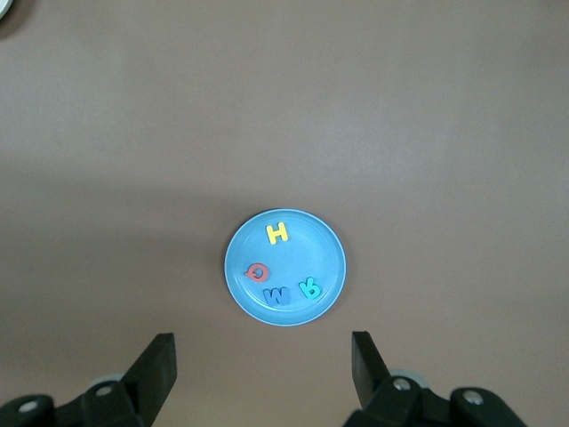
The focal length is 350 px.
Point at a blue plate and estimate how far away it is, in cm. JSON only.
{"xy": [285, 258], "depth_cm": 57.6}
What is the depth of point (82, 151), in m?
0.562
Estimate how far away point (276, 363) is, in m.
0.605
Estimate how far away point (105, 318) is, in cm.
60.0
